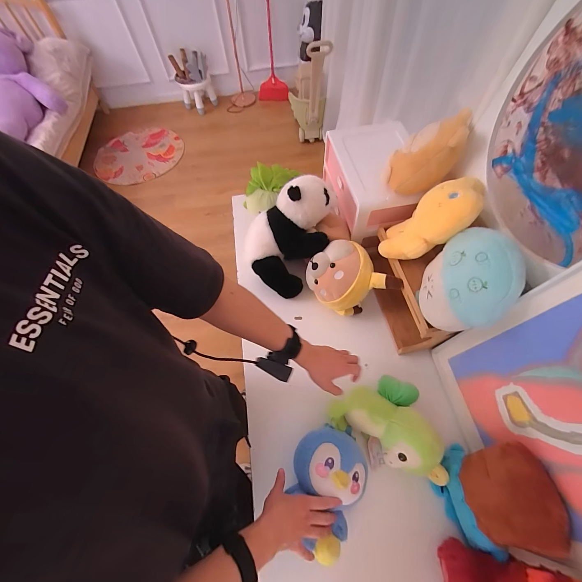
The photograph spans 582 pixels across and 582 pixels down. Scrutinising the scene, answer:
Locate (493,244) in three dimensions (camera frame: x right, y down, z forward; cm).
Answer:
(35.5, -8.2, 47.3)

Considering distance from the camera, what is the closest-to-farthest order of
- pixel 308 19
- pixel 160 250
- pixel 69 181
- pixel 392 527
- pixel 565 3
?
1. pixel 69 181
2. pixel 160 250
3. pixel 565 3
4. pixel 392 527
5. pixel 308 19

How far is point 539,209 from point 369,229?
370mm

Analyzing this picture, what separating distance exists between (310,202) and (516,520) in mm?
745

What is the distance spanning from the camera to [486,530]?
48.4cm

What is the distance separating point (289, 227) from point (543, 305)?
22.95 inches

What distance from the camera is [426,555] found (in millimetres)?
554

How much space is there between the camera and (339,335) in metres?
0.832

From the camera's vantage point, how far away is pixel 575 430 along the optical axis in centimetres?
41.8

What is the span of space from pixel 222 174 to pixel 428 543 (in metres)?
2.367

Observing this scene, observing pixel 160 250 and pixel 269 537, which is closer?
pixel 160 250

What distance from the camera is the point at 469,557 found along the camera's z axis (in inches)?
19.33

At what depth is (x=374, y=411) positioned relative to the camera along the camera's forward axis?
584 millimetres

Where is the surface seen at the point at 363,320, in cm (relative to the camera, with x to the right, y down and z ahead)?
(21.8, 8.8, 80.7)

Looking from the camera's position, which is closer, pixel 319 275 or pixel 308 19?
pixel 319 275

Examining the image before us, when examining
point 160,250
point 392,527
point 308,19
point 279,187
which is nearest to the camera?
point 160,250

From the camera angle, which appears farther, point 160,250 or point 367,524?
point 367,524

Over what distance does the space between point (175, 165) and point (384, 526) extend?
2660 millimetres

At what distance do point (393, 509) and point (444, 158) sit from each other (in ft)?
2.606

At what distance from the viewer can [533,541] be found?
430 millimetres

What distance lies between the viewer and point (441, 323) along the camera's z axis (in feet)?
1.857

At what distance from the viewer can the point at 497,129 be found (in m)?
0.537

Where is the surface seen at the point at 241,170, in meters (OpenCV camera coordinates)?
(-0.396, -0.961, 2.162)
